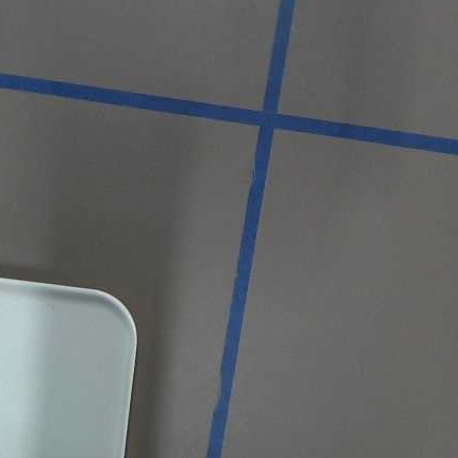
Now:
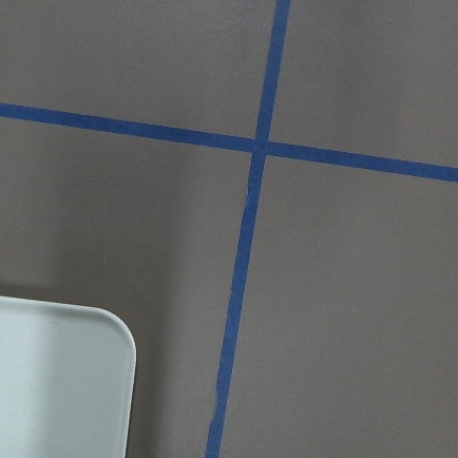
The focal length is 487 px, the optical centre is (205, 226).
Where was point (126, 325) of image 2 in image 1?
[125, 308]
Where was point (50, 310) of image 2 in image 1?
[46, 292]
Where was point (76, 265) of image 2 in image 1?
[73, 245]
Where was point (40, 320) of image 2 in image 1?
[36, 302]
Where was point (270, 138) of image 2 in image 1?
[279, 111]
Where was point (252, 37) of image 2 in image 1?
[260, 1]
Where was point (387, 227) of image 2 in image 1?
[402, 205]
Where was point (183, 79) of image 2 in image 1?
[186, 47]
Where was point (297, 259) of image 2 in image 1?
[306, 239]
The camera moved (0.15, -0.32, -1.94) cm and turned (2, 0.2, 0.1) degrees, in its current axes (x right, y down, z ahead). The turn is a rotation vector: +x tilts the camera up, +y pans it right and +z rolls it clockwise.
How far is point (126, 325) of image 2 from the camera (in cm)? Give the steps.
Same point in image 1: (125, 308)
Lens distortion: small
Without the rotation = (125, 308) rotated by (-2, -0.2, -0.1) degrees = (123, 326)
Parallax in x = 123 − 126 = -3 px, too small to triangulate
Depth by eye ≈ 35.6 cm
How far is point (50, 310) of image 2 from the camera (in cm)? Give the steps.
Same point in image 1: (46, 292)
Lens distortion: small
Without the rotation = (46, 292) rotated by (-2, -0.2, -0.1) degrees = (43, 310)
Parallax in x = 43 − 50 = -7 px, too small to triangulate
Depth by eye ≈ 36.2 cm
